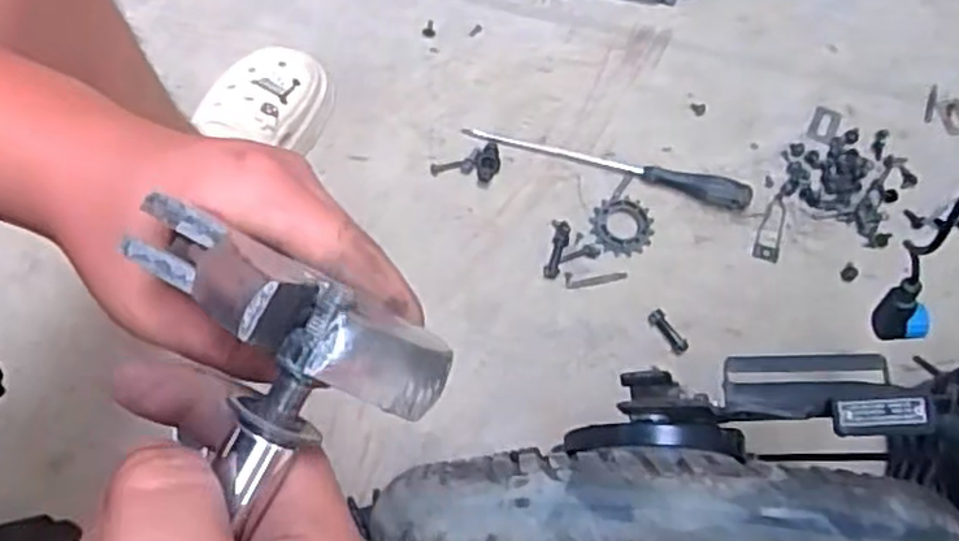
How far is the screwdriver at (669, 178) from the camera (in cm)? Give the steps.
Opposite edges: (464, 128), (750, 199)
Real size parallel to the image plane ≈ 31.3 cm
Apparent size = √((750 - 464)² + (199 - 128)²) = 295 px
Focal length ≈ 850 px
Distance from the camera = focal length × real size / apparent size = 850 × 31.3 / 295 = 90.2 cm
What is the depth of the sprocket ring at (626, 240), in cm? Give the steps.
Opposite edges: (589, 220), (653, 220)
Real size parallel to the image plane ≈ 6.7 cm
Apparent size = 653 - 589 = 64 px
Distance from the camera = focal length × real size / apparent size = 850 × 6.7 / 64 = 89.0 cm
